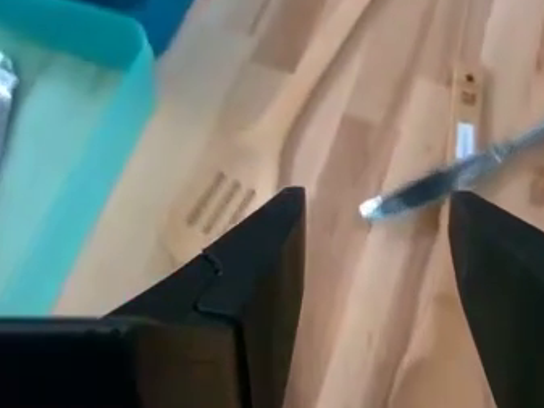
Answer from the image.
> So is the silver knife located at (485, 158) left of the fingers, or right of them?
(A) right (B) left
A
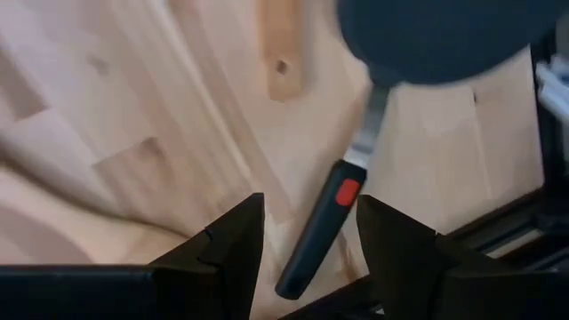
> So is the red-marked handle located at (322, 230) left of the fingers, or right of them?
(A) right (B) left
A
